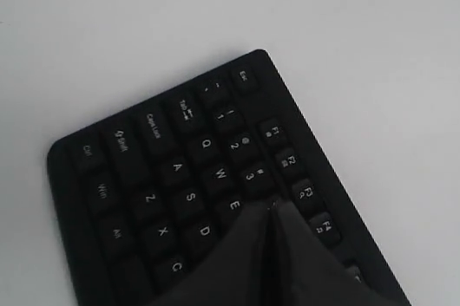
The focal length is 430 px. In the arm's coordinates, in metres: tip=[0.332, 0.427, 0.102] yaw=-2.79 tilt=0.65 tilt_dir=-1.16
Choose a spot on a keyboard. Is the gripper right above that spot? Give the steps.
Keyboard: pixel (153, 182)
Spot straight below the gripper: (269, 259)
Offset right in the image ≈ -0.063 m
Offset up in the image ≈ 0.038 m
Image right, in the arm's axes = (cos(yaw), sin(yaw)) = (cos(-2.79), sin(-2.79)) = (-0.939, -0.344)
Image up, in the arm's axes = (-sin(yaw), cos(yaw)) = (0.344, -0.939)
Move = offset right × image right + offset up × image up = -0.063 × (-0.939, -0.344) + 0.038 × (0.344, -0.939) = (0.072, -0.014) m
Target = tip + move = (0.332, 0.427) + (0.072, -0.014) = (0.404, 0.413) m
Distance to move = √(0.072² + (-0.014)²) = 0.073 m
Lined up (within 0.02 m)? 0.073 ≥ 0.02, so no
